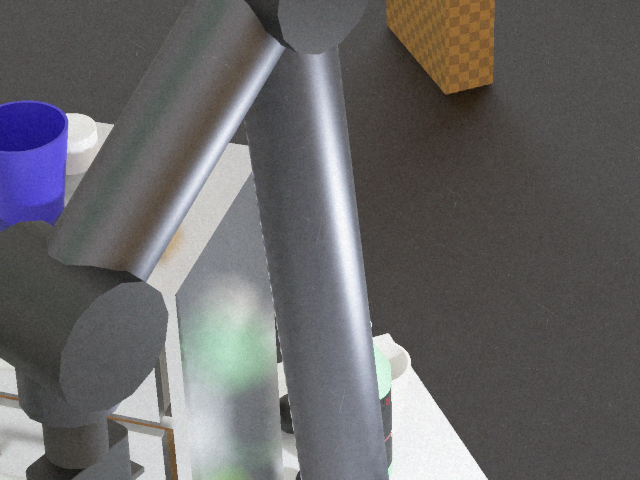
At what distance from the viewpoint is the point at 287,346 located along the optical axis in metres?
1.66

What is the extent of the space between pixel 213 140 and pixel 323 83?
0.11 m

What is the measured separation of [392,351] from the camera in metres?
2.24

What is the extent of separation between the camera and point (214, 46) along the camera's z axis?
1.41 meters

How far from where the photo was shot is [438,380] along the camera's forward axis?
11.082ft

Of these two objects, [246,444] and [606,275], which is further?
[606,275]

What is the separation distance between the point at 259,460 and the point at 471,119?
2.02 metres

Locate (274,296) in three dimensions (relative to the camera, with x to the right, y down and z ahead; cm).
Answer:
(-3.6, 4.4, 163.3)

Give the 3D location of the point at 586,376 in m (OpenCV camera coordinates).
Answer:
(0.432, 0.221, 3.374)

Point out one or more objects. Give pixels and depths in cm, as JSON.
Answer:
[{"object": "cup", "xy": [32, 161], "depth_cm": 178.4}]

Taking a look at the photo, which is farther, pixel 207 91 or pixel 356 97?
pixel 356 97

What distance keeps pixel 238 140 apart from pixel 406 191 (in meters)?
0.36

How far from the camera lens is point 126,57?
422.9 cm

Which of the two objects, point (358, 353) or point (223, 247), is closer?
point (358, 353)

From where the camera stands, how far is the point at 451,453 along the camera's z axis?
221.6 centimetres

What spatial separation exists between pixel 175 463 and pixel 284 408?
348 mm

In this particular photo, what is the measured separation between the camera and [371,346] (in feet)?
5.51

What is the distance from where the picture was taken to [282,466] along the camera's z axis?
214.9cm
